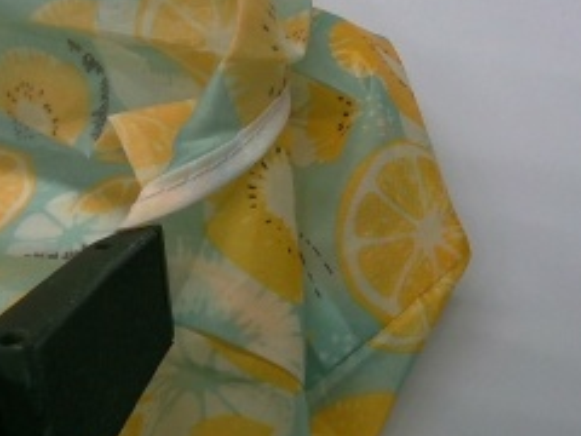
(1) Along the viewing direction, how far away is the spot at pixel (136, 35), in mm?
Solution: 147
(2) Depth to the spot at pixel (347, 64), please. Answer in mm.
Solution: 146
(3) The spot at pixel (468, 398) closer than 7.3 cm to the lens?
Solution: no
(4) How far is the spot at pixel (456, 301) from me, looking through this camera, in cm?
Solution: 15.5
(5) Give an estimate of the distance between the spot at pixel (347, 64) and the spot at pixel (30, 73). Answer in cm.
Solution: 10.4
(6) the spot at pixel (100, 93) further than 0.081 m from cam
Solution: yes
